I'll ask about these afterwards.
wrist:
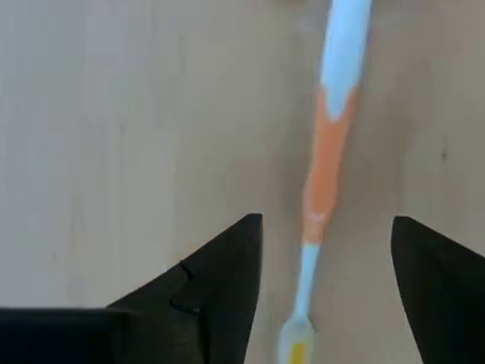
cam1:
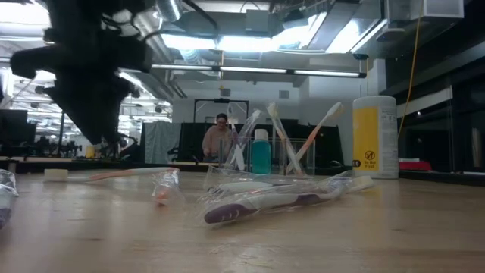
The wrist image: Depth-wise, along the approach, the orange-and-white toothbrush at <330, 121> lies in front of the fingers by 5.5 centimetres.
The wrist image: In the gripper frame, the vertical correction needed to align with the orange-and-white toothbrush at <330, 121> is 1.7 centimetres up.
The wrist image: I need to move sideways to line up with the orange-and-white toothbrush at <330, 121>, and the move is 0.6 centimetres to the right.
